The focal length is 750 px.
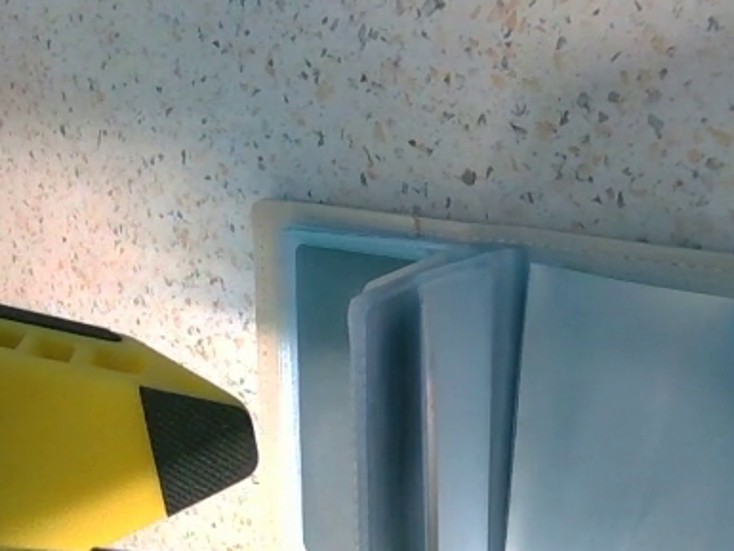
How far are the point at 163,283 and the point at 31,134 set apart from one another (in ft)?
0.305

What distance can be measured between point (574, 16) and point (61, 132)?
0.202 metres

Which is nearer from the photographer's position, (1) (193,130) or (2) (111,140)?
(1) (193,130)

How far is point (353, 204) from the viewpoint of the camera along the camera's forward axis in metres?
0.187

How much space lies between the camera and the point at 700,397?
131 mm

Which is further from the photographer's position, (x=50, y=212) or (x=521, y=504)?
(x=50, y=212)

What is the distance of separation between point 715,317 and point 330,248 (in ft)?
0.316

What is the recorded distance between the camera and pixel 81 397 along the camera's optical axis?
143 millimetres

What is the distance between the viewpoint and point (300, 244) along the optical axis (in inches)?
7.90

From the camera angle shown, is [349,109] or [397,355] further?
[349,109]

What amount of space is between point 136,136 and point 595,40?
0.158 metres

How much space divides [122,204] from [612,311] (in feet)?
0.583

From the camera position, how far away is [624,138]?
0.137 metres

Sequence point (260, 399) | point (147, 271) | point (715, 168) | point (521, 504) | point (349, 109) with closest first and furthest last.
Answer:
point (715, 168)
point (521, 504)
point (349, 109)
point (260, 399)
point (147, 271)

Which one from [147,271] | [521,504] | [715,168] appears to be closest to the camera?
[715,168]

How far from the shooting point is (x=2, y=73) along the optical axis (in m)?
0.305

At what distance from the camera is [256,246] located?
0.215 m

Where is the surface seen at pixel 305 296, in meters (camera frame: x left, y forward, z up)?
(0.016, 0.200, -0.006)

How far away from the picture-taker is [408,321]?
131mm

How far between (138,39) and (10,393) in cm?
13.5

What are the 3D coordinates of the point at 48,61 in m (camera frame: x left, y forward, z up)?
(0.111, 0.280, 0.074)

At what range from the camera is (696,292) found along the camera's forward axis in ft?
0.428

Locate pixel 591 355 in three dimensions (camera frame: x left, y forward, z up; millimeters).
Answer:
(-45, 144, -16)
